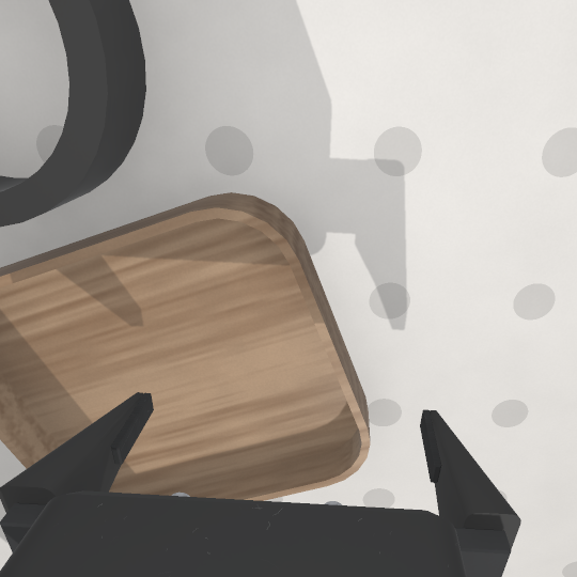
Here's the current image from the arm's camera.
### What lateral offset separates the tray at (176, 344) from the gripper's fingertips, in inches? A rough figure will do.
Left by 2 in

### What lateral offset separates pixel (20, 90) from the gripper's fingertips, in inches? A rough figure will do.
Left by 3 in

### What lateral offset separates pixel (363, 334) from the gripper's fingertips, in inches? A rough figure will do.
Right by 1 in

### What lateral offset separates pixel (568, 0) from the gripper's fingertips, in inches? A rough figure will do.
Right by 3 in

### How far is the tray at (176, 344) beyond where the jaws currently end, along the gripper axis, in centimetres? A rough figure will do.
About 2 cm

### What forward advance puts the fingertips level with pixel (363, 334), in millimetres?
About 27 mm

